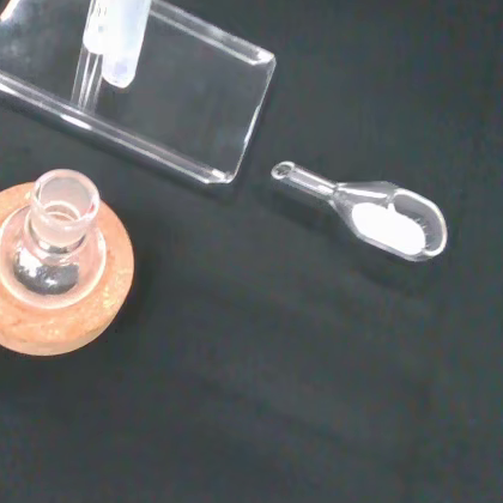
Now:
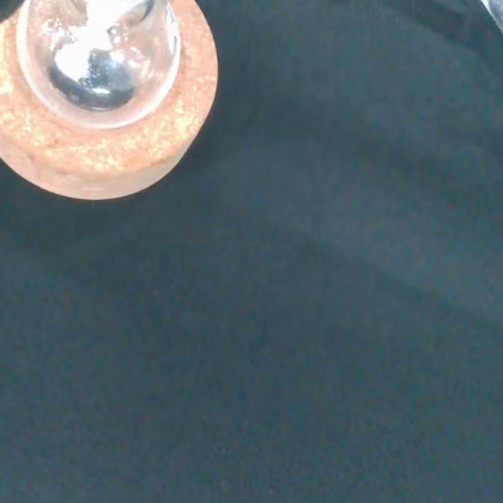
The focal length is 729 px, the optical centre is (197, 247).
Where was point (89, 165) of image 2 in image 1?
[42, 336]
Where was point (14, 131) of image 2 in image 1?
out of view
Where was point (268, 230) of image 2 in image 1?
[175, 373]
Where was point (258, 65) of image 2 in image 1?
[168, 252]
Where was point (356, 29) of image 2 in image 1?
[240, 223]
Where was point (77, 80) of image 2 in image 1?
[34, 277]
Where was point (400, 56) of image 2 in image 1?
[273, 242]
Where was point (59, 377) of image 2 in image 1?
[18, 490]
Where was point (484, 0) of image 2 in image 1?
[330, 201]
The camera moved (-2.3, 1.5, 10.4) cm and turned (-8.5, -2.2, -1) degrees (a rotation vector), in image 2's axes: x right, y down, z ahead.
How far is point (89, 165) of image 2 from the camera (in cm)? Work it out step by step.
Match in image 1: (42, 336)
Lens distortion: small
Without the rotation = (42, 336) rotated by (8.5, 2.2, 1) degrees = (71, 225)
Disparity in y = 225 - 165 = 60 px
Pixels from centre = 225 - 247 = -22 px
Depth = (focal length * move down - pixels from centre * move ahead) / disparity = (729 * 1.5 - (-22) * 10.4) / 60 = (1093.5 - (-228.8)) / 60 = 1322.3 / 60 = 22.0 cm
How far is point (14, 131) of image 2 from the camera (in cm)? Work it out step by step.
Match in image 1: out of view, so can't triangulate
Depth: about 21.8 cm
